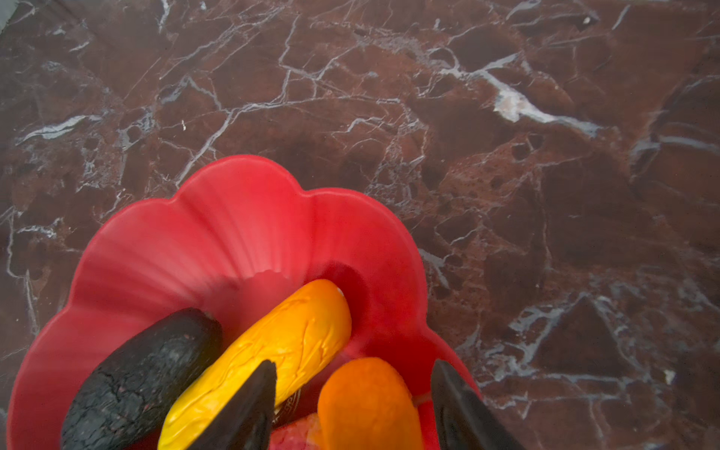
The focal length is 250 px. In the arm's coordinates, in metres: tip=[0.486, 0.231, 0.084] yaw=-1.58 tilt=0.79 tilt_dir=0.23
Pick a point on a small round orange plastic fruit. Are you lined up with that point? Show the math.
Small round orange plastic fruit: pixel (366, 401)
Going straight down, the gripper lands at: (360, 359)
Error right in the image ≈ 0.003 m
Error up in the image ≈ -0.014 m
Image right, in the arm's axes = (cos(yaw), sin(yaw)) = (cos(-1.58), sin(-1.58)) = (-0.009, -1.000)
Image up, in the arm's axes = (-sin(yaw), cos(yaw)) = (1.000, -0.009)
Move = error right × image right + error up × image up = 0.003 × (-0.009, -1.000) + (-0.014) × (1.000, -0.009) = (-0.014, -0.003) m
Target = tip + move = (0.486, 0.231) + (-0.014, -0.003) = (0.472, 0.228) m
Distance to move = √((-0.014)² + (-0.003)²) = 0.014 m
Lined up (within 0.02 m)? 0.014 < 0.02, so yes
